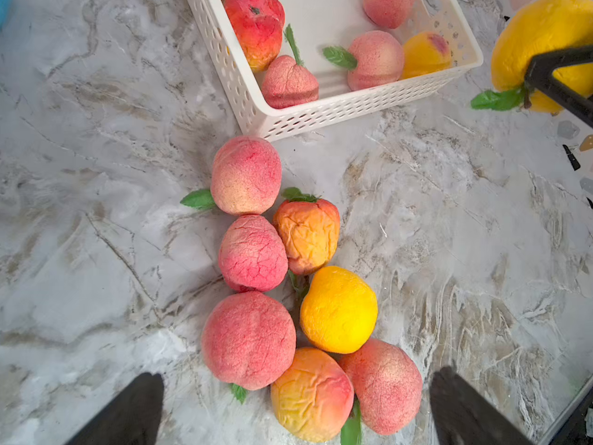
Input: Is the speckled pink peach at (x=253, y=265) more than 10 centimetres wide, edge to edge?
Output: no
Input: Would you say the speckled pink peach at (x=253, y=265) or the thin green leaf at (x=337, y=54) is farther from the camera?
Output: the thin green leaf
